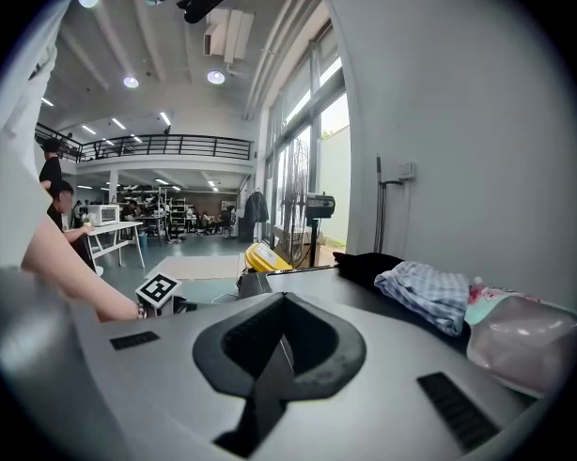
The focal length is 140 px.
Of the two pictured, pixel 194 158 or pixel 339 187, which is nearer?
pixel 339 187

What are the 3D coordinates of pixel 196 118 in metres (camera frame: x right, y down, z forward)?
(-3.580, -4.346, 3.998)

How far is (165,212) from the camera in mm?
4255

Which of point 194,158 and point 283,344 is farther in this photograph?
point 194,158

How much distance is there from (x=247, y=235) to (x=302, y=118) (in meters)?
3.68

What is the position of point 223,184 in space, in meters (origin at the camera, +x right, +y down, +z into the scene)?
(-2.677, -1.877, 5.309)

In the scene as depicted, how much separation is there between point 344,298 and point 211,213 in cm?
603.3

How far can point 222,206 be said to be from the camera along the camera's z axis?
5.39 meters

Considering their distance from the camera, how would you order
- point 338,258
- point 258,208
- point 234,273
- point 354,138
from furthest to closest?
1. point 258,208
2. point 234,273
3. point 354,138
4. point 338,258

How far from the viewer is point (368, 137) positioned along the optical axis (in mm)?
716

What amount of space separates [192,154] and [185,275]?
4613 mm

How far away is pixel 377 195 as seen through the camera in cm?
69.6

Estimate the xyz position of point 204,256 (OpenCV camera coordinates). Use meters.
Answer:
(-1.816, 0.583, 2.777)

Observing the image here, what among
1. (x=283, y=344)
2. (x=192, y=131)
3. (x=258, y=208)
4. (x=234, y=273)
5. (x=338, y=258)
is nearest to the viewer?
(x=283, y=344)

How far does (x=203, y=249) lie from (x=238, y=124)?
194.73 inches

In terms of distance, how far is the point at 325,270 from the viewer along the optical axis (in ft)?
1.23

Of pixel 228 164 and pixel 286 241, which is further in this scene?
pixel 228 164

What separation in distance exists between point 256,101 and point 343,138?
4.70m

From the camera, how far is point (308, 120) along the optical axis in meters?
1.95

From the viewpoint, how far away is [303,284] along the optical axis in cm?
30.4

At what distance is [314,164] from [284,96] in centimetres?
325.5

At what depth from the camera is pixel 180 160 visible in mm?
4058

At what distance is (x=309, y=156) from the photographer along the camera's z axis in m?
1.98
